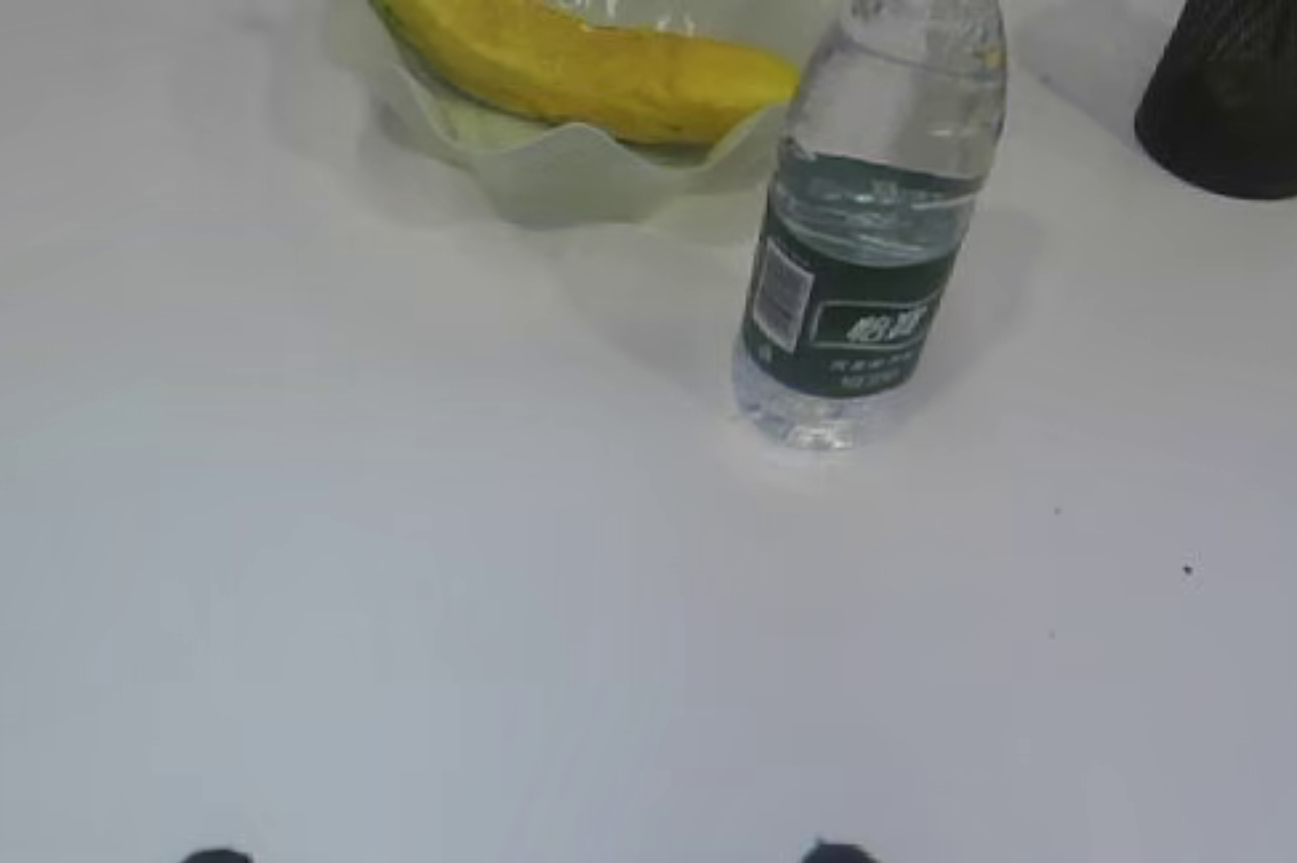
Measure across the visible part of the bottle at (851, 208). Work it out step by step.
True span ≈ 5.9 cm
Endpoints: (771, 182), (963, 246)
Apparent span = sqrt((963 - 771)^2 + (246 - 182)^2) = 202 px
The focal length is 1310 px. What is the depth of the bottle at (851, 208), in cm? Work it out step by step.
Distance from the camera = focal length * true span / apparent span = 1310 * 5.9 / 202 = 38.3 cm
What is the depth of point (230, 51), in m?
0.583
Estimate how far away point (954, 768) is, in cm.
38.1
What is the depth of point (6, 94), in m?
0.562
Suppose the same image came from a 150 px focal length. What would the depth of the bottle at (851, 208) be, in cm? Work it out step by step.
Distance from the camera = focal length * true span / apparent span = 150 * 5.9 / 202 = 4.4 cm
